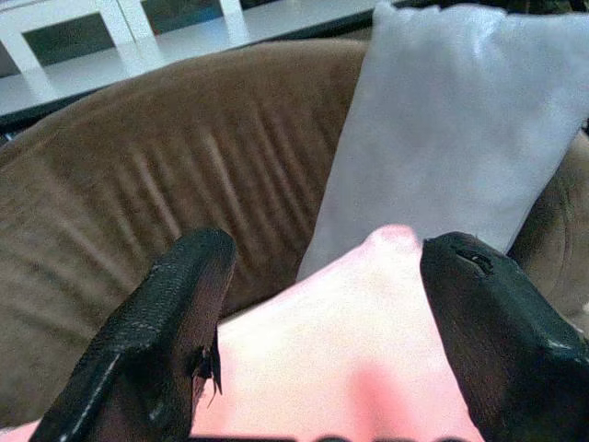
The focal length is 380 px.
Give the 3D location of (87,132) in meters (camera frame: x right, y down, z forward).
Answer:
(-0.295, -0.124, 0.517)

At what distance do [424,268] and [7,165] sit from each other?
1.866 feet

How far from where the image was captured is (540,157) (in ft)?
1.038

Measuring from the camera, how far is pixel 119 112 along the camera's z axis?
1.745 ft

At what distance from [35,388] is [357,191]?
424mm

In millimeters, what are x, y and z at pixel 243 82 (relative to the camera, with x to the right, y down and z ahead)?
(-84, -207, 558)

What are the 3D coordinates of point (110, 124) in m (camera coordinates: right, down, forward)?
(-0.267, -0.136, 0.525)

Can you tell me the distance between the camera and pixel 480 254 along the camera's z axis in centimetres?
8.1

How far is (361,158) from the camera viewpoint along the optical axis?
16.25 inches

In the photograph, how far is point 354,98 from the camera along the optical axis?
1.482 feet

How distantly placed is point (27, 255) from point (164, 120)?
0.247 metres

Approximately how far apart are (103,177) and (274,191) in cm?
24.0

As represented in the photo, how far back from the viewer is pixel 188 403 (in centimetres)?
7.0

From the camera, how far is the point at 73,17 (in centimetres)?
109.8

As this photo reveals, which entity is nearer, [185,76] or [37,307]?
[37,307]

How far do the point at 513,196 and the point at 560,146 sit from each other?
5.3cm

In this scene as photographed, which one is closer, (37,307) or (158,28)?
(37,307)

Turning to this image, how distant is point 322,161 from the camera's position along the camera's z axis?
0.565 meters

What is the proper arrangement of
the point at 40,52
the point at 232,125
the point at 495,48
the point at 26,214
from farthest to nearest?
1. the point at 40,52
2. the point at 232,125
3. the point at 26,214
4. the point at 495,48

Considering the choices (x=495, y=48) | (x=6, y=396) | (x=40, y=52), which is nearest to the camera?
(x=495, y=48)

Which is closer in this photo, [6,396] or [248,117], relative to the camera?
[6,396]

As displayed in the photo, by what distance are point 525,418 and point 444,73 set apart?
1.086ft

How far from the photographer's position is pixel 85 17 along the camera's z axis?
1.108 meters
